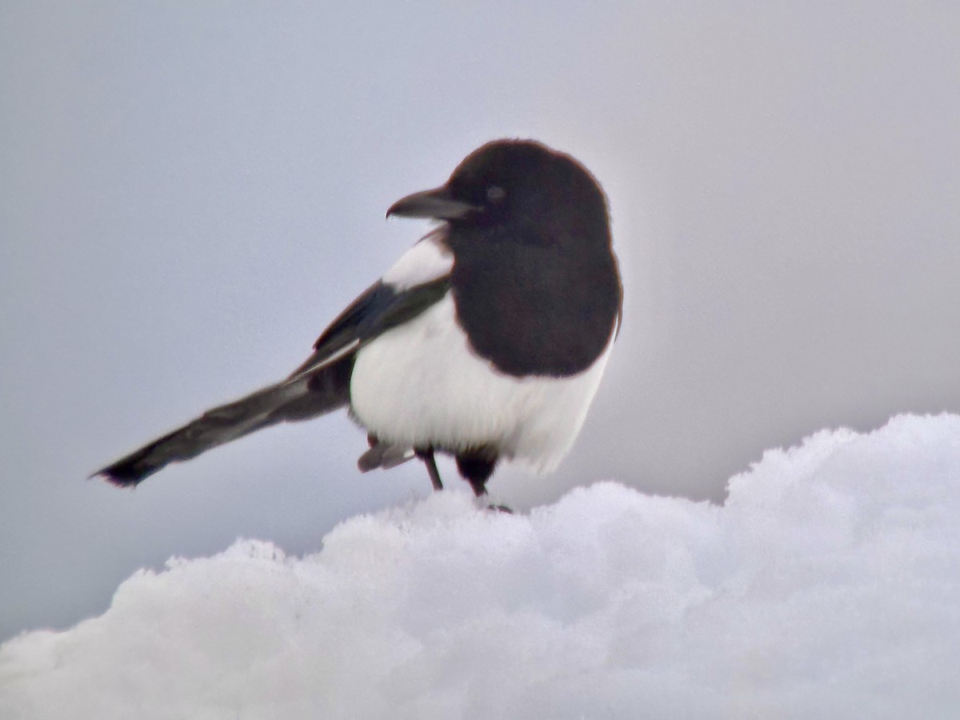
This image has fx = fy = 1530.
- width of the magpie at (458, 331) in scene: 4.2 in
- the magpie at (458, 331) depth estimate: 21.0 in
